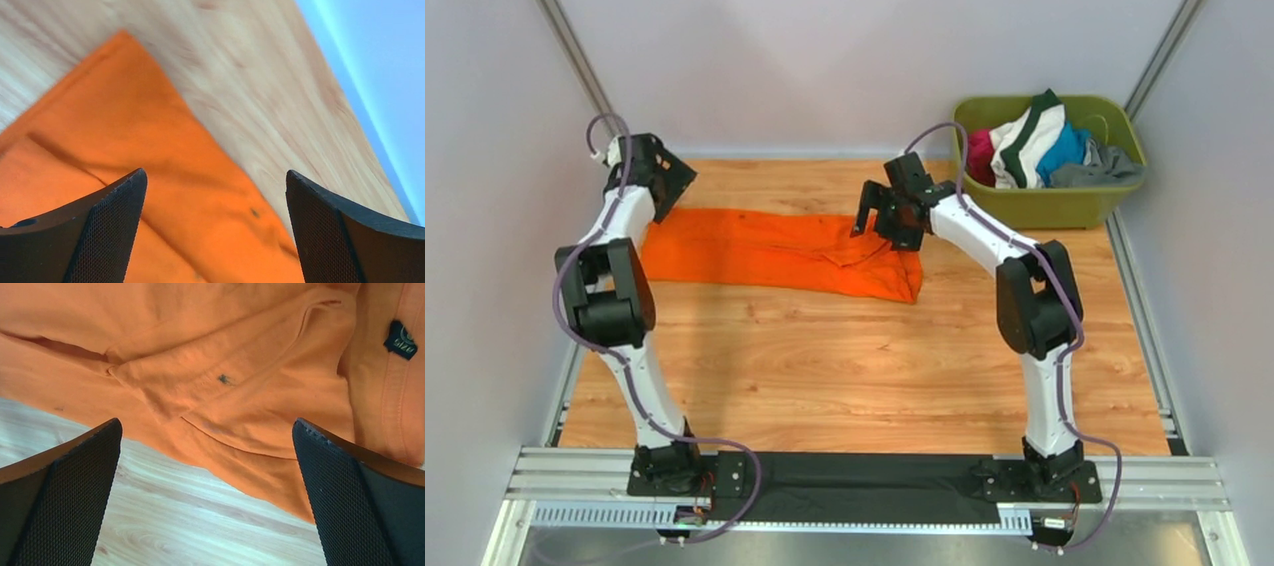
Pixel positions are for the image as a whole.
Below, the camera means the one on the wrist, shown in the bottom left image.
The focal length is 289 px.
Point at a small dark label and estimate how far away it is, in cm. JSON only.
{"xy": [400, 340], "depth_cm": 15.4}
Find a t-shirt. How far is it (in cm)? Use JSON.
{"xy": [221, 343], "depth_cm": 19.6}
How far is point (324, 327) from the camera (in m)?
0.165
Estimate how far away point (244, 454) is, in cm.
21.5
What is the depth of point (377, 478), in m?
0.075
